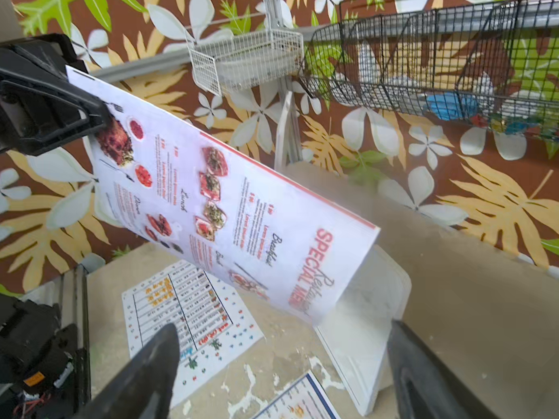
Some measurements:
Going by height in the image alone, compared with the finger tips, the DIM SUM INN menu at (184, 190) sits higher.
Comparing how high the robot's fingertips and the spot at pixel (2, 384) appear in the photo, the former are higher.
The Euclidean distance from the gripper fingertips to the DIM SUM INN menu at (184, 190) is 122 millimetres.
